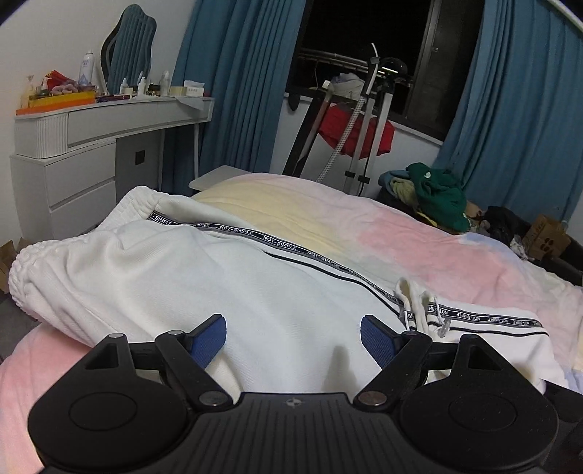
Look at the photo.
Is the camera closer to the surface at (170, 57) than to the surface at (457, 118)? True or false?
false
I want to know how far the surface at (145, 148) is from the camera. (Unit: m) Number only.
1.73
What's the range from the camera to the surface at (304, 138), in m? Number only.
1.06
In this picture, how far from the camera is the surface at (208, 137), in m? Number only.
1.91
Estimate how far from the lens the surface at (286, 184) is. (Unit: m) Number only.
0.58
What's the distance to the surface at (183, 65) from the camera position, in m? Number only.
1.67
